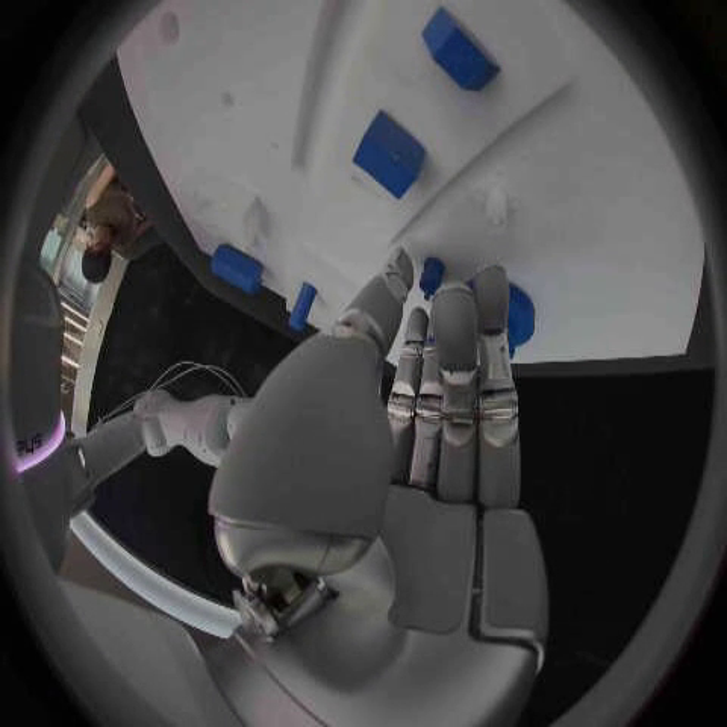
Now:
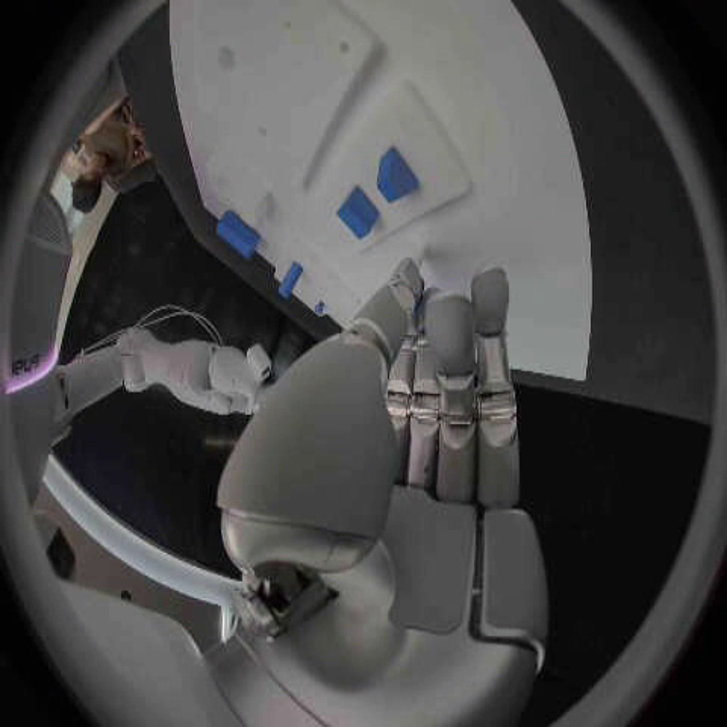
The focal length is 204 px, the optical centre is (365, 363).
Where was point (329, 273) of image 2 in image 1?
[350, 285]
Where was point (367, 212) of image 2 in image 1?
[403, 151]
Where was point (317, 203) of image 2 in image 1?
[320, 181]
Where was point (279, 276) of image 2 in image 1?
[289, 306]
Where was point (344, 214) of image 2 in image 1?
[366, 160]
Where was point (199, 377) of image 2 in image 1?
[217, 434]
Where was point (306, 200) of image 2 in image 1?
[304, 184]
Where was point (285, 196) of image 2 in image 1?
[276, 190]
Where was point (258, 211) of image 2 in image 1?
[248, 227]
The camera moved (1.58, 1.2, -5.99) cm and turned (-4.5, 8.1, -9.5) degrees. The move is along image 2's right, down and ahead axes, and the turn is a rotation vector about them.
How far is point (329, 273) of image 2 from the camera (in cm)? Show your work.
In image 1: (350, 285)
Lens distortion: too large to triangulate
Estimated depth ≈ 23.0 cm
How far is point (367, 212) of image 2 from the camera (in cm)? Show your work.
In image 1: (403, 151)
Lens distortion: too large to triangulate
Estimated depth ≈ 11.3 cm
